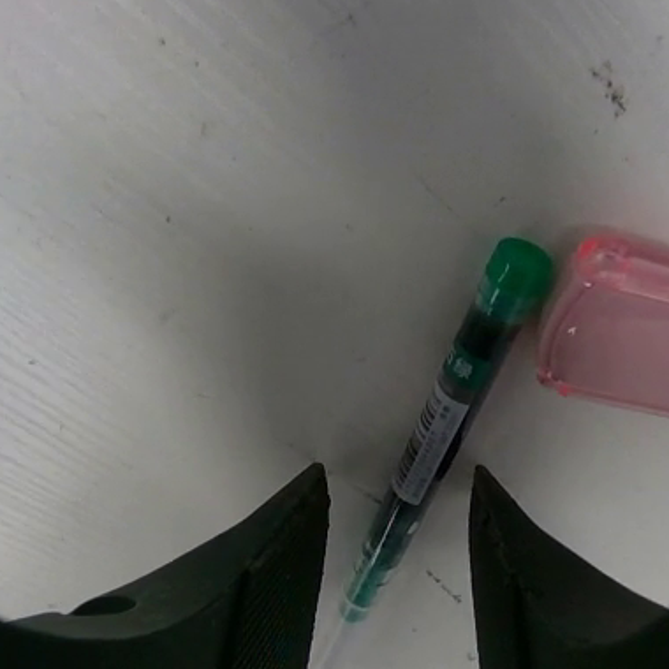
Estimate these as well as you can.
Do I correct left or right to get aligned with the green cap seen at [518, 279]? Pretty sure it's right.
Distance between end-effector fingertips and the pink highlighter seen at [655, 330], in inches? The pink highlighter seen at [655, 330] is 2.6 in away.
